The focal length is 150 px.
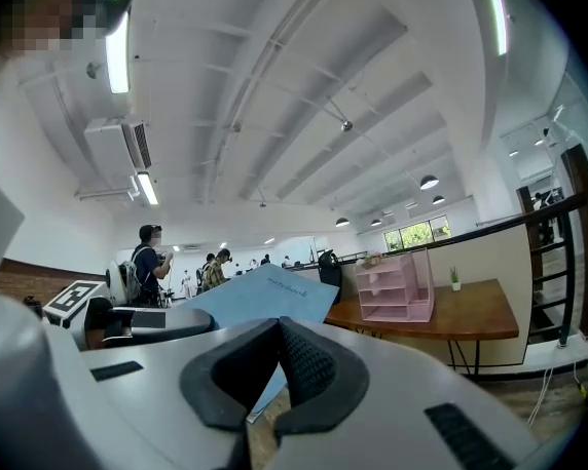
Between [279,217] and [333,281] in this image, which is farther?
[279,217]

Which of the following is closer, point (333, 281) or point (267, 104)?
point (333, 281)

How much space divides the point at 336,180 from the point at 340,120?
3.223m

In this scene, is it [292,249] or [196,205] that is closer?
[196,205]

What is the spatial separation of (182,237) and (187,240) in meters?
0.190

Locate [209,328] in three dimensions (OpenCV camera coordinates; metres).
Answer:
(-0.084, 0.095, 0.127)

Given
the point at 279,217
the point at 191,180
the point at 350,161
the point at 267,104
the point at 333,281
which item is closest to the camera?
the point at 333,281

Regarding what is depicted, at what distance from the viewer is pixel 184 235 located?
165.16 inches

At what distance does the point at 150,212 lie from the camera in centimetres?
349.1

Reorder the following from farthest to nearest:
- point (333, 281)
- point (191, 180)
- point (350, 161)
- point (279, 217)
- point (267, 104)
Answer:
point (279, 217) > point (350, 161) > point (191, 180) > point (267, 104) > point (333, 281)

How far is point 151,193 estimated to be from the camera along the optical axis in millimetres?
2346

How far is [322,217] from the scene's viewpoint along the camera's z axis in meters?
6.354

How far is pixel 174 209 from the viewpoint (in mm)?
3958

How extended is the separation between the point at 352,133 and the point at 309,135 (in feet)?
3.470

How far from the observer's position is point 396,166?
14.368ft

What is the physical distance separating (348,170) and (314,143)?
6.333 ft

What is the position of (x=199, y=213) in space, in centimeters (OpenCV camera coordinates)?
(-298.8, -69.8, 442.9)

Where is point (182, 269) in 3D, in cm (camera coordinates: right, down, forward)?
(-390.5, 120.0, 459.2)

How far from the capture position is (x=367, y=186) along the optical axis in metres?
5.431

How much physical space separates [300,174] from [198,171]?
9.654 ft

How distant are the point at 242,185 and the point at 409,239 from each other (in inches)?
251.33

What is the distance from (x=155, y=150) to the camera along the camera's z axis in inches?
82.38

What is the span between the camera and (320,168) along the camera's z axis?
4.321 meters
